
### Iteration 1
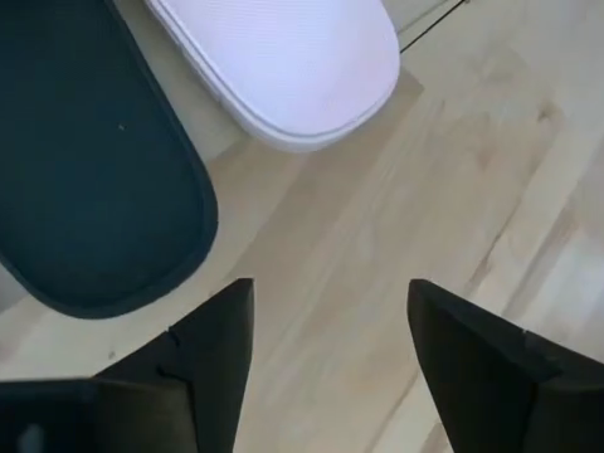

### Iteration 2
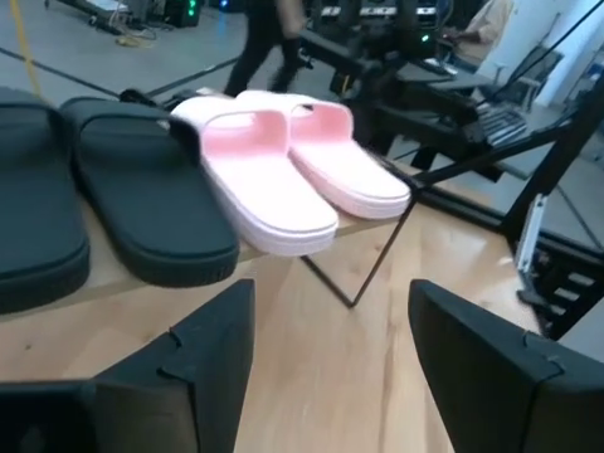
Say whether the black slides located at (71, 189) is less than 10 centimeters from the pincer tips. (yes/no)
No
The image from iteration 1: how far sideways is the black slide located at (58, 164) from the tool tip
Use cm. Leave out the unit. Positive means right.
-8.9
